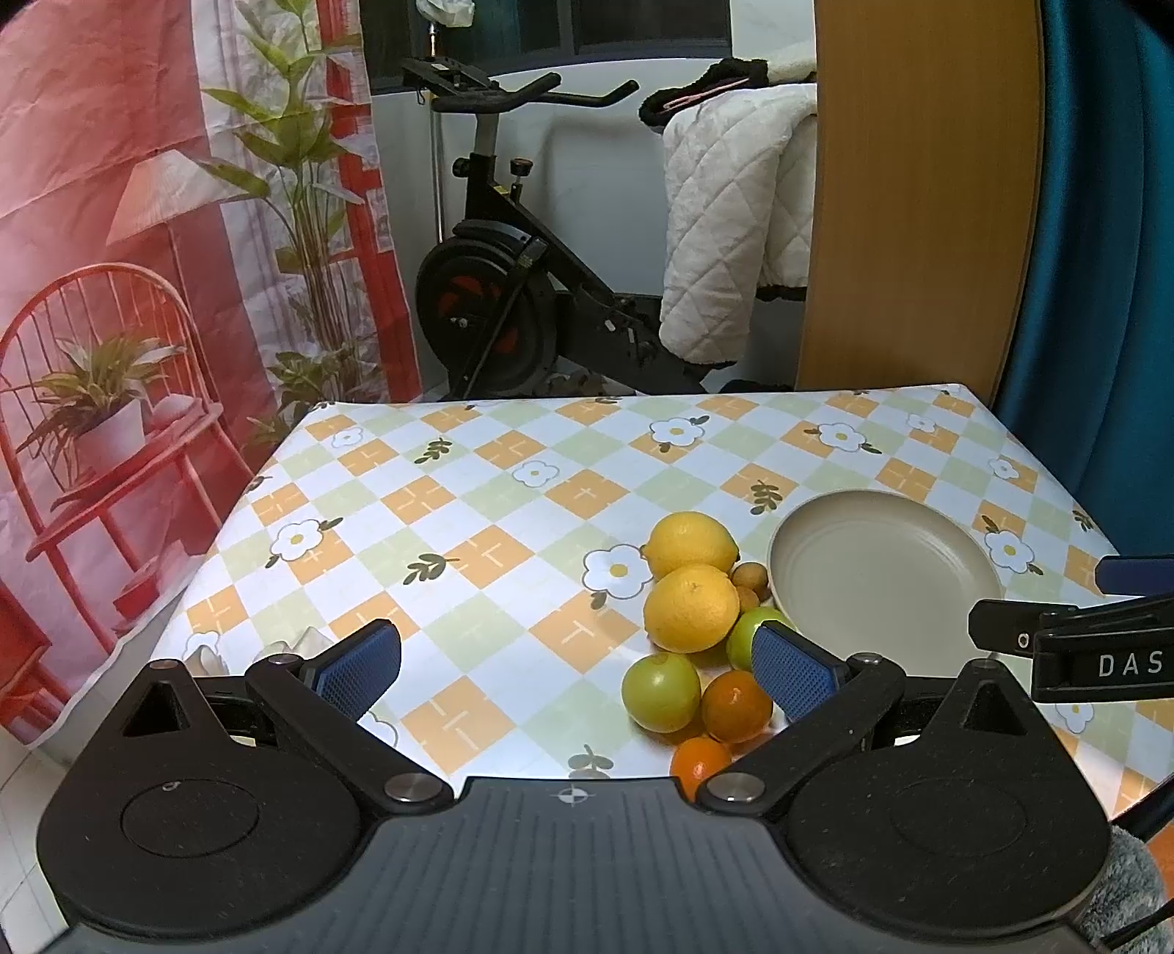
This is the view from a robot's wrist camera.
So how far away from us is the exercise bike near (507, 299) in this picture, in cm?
128.4

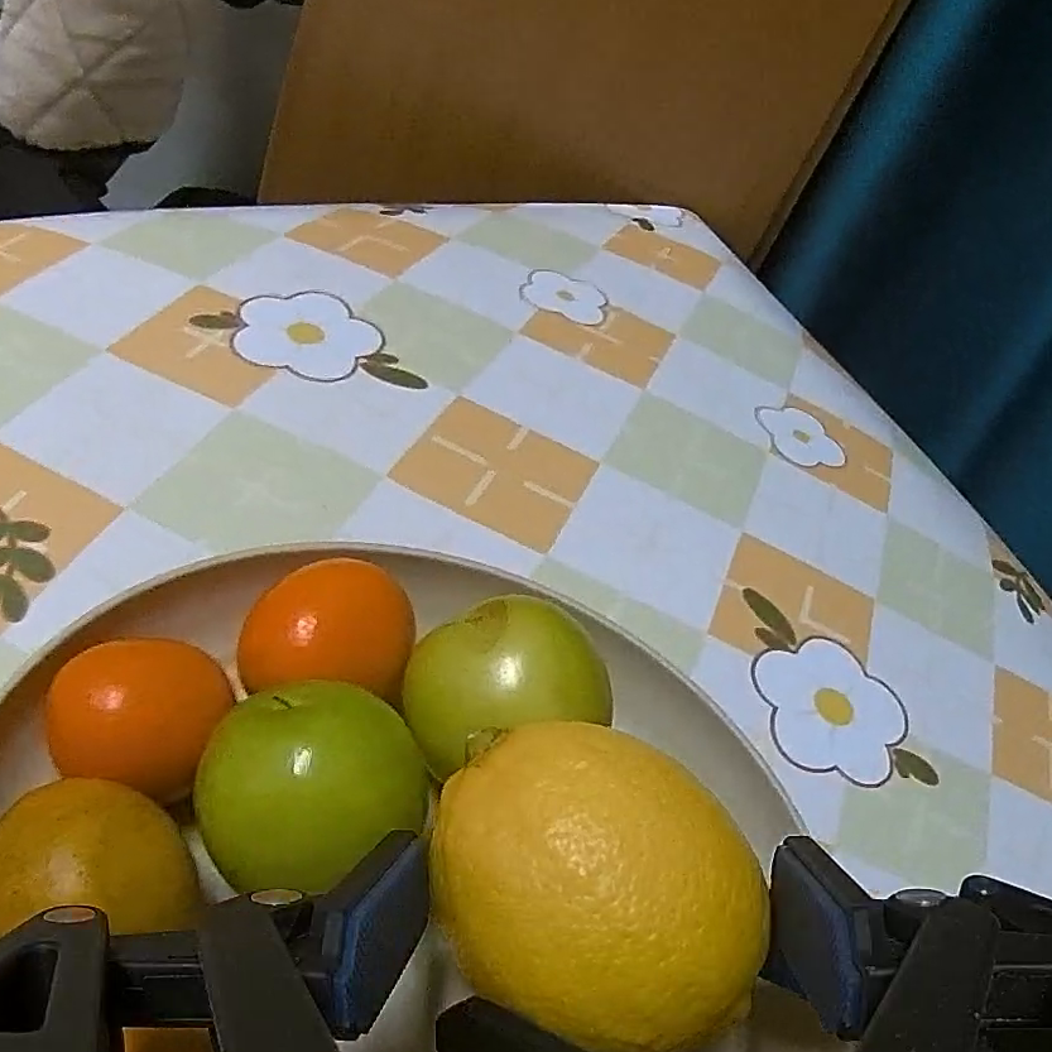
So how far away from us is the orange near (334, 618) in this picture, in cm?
19.8

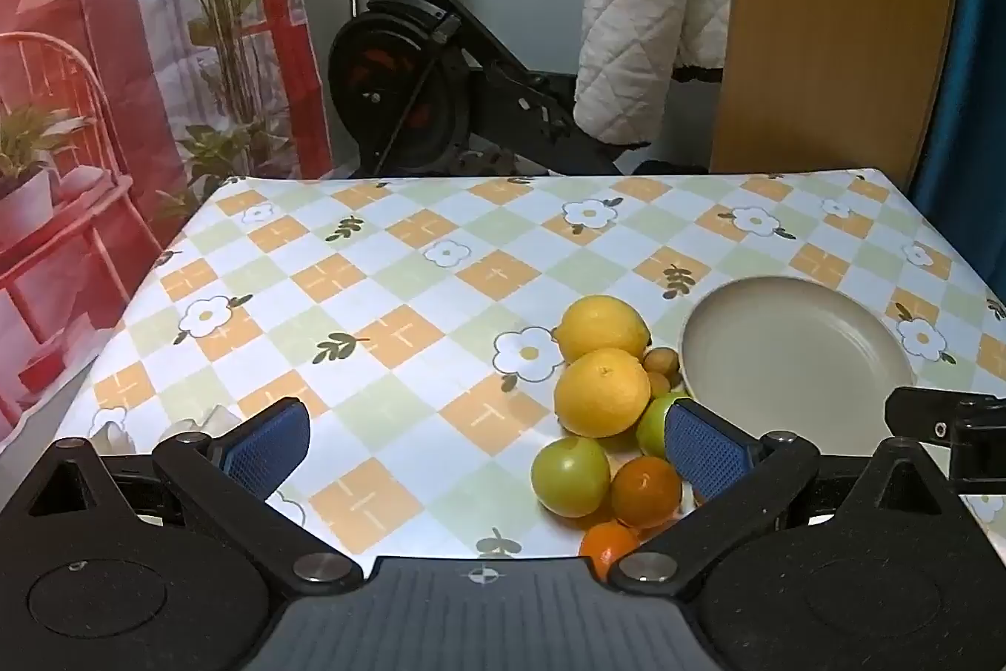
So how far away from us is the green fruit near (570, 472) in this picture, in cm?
29.2

